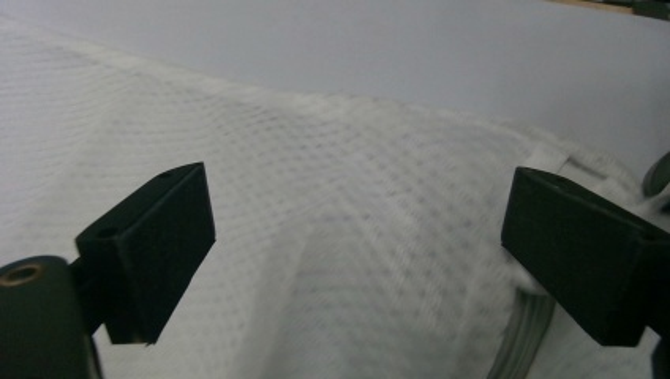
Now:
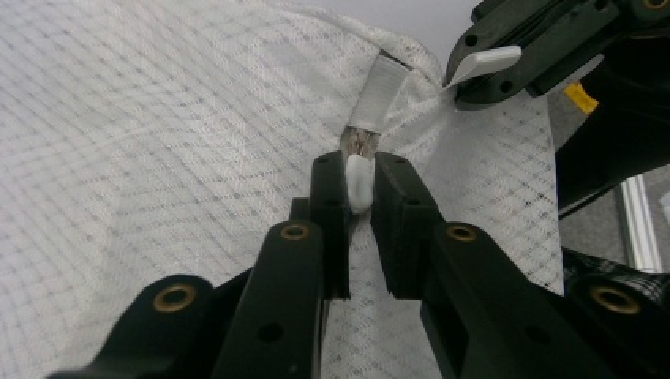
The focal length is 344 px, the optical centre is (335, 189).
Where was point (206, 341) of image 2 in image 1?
on the gripper
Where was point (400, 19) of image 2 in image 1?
[567, 100]
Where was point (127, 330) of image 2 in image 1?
on the gripper
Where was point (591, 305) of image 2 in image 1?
on the gripper
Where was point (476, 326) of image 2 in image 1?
on the gripper
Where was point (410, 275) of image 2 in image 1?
on the gripper
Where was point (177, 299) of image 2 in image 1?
on the gripper
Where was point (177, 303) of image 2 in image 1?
on the gripper
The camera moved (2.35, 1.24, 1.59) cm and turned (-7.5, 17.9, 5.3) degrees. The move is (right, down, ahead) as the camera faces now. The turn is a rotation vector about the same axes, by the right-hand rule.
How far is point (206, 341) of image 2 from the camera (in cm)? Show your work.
In image 1: it moves with the camera, so can't triangulate
Depth ≈ 5.2 cm
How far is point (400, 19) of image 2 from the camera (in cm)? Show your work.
In image 1: (567, 100)
Lens distortion: small
With the camera's turn undone = (567, 100) rotated by (7.5, -17.9, -5.3) degrees = (431, 51)
Parallax in y = 51 - 19 = 32 px
Pixels from centre = 51 - 189 = -138 px
Depth = (focal length · move down - pixels from centre · move ahead) / parallax = (344 · 1.24 - (-138) · 1.59) / 32 = (426.56 - (-219.42)) / 32 = 645.98 / 32 = 20.2 cm
